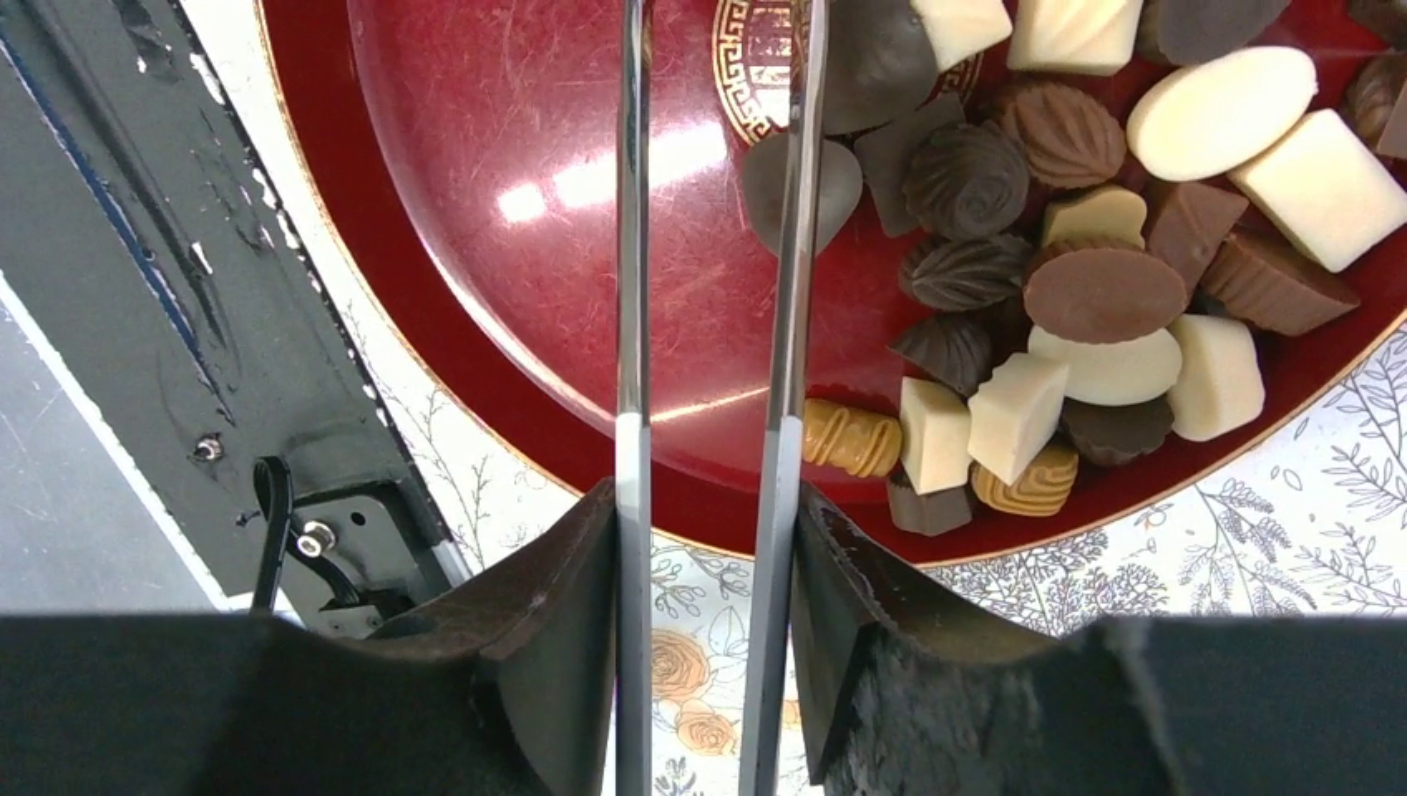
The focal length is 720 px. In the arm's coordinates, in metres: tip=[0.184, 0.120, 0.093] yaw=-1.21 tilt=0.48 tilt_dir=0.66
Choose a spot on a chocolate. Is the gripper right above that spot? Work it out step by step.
Chocolate: pixel (969, 178)
Where the gripper would land: (751, 352)
Error right in the image ≈ 0.054 m
Error up in the image ≈ 0.058 m
Image right, in the arm's axes = (cos(yaw), sin(yaw)) = (cos(-1.21), sin(-1.21)) = (0.353, -0.936)
Image up, in the arm's axes = (-sin(yaw), cos(yaw)) = (0.936, 0.353)
Move = error right · image right + error up · image up = 0.054 · (0.353, -0.936) + 0.058 · (0.936, 0.353) = (0.073, -0.030) m
Target = tip + move = (0.184, 0.120) + (0.073, -0.030) = (0.257, 0.090) m
Distance to move = √(0.073² + (-0.030)²) = 0.079 m
Lined up (within 0.02 m)? 0.079 ≥ 0.02, so no
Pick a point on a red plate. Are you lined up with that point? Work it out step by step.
Red plate: pixel (447, 95)
Where the gripper would land: (751, 352)
Error right in the image ≈ -0.090 m
Error up in the image ≈ 0.077 m
Image right, in the arm's axes = (cos(yaw), sin(yaw)) = (cos(-1.21), sin(-1.21)) = (0.353, -0.936)
Image up, in the arm's axes = (-sin(yaw), cos(yaw)) = (0.936, 0.353)
Move = error right · image right + error up · image up = -0.090 · (0.353, -0.936) + 0.077 · (0.936, 0.353) = (0.040, 0.111) m
Target = tip + move = (0.184, 0.120) + (0.040, 0.111) = (0.224, 0.231) m
Distance to move = √(0.040² + 0.111²) = 0.118 m
Lined up (within 0.02 m)? 0.118 ≥ 0.02, so no
